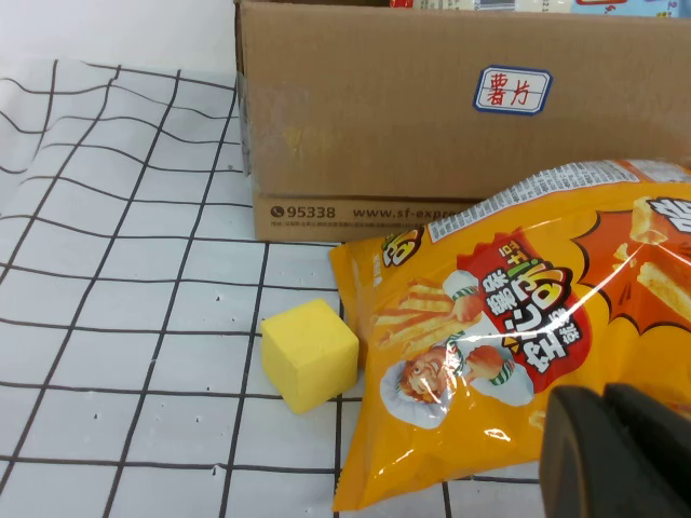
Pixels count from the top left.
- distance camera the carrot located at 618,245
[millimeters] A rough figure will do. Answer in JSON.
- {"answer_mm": null}
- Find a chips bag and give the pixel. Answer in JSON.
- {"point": [518, 325]}
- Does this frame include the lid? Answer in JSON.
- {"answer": false}
